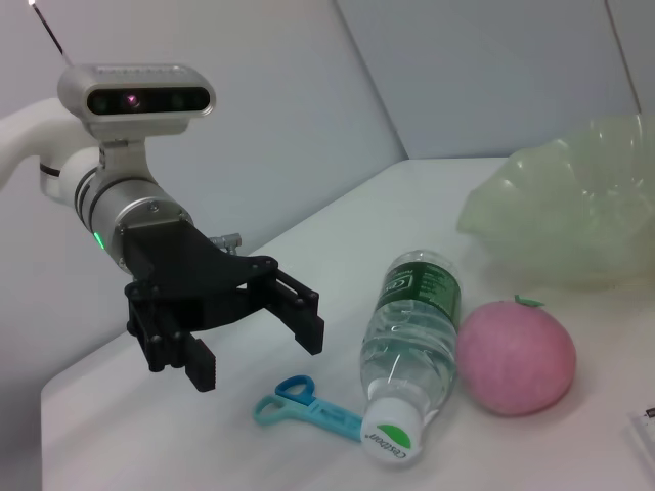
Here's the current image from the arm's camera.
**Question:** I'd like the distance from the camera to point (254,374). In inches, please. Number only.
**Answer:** 21.1

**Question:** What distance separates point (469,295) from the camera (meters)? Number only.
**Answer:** 0.491

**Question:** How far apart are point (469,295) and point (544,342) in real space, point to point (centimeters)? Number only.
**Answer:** 16.3

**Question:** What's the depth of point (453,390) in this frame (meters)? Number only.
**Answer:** 0.394

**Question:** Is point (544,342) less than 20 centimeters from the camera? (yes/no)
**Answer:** No

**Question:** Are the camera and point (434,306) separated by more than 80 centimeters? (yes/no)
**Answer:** No

